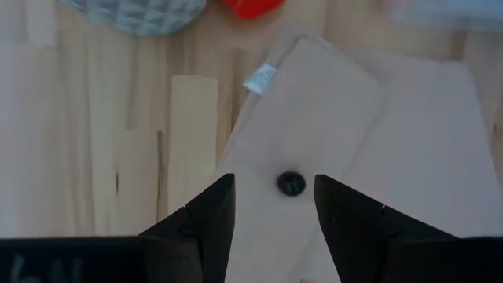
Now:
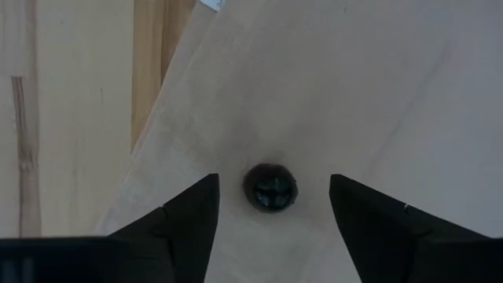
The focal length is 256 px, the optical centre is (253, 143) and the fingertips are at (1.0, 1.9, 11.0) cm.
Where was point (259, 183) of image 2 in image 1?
[285, 181]
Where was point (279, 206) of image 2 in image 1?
[296, 192]
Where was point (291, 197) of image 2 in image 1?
[305, 189]
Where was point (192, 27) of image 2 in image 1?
[247, 104]
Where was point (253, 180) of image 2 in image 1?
[282, 179]
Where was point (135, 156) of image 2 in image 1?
[219, 169]
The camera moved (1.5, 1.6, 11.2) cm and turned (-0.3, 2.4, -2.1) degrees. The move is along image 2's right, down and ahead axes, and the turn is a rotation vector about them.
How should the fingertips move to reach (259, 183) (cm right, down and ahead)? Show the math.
In image 1: (285, 181)
Lens distortion: small
Corrected for the turn = (285, 181) rotated by (0.3, -2.4, 2.1) degrees = (273, 180)
Parallax in x = 273 − 259 = 14 px
Pixels from centre = 273 − 253 = 20 px
Depth = (focal length × move right − pixels from centre × move ahead) / parallax = (256 × 1.5 − 20 × 11.2) / 14 = (384 − 224) / 14 = 160 / 14 = 11.4 cm
Right of the camera = (x − centre x) × depth / focal length = (259 − 253) × 11.4 / 256 = 0.3 cm
Down from the camera = (y − centre y) × depth / focal length = (183 − 143) × 11.4 / 256 = 1.8 cm
Offset = (right, down, depth) − fingertips = (0.3, 1.8, 11.4) − (1.0, 1.9, 11.0) = (-0.7, -0.1, 0.4) cm
Between the fingers? yes
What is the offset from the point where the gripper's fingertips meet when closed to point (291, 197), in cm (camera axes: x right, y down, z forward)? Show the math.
In image 1: (305, 189)
Lens distortion: small
Corrected for the turn = (305, 189) rotated by (0.3, -2.4, 2.1) degrees = (292, 189)
Parallax in y = 189 − 197 = -8 px, too small to triangulate
Estimated depth ≈ 12.7 cm
Right of the camera = (x − centre x) × depth / focal length = (291 − 253) × 12.7 / 256 = 1.9 cm
Down from the camera = (y − centre y) × depth / focal length = (197 − 143) × 12.7 / 256 = 2.7 cm
Offset = (right, down, depth) − fingertips = (1.9, 2.7, 12.7) − (1.0, 1.9, 11.0) = (0.9, 0.8, 1.7) cm
Between the fingers? maybe
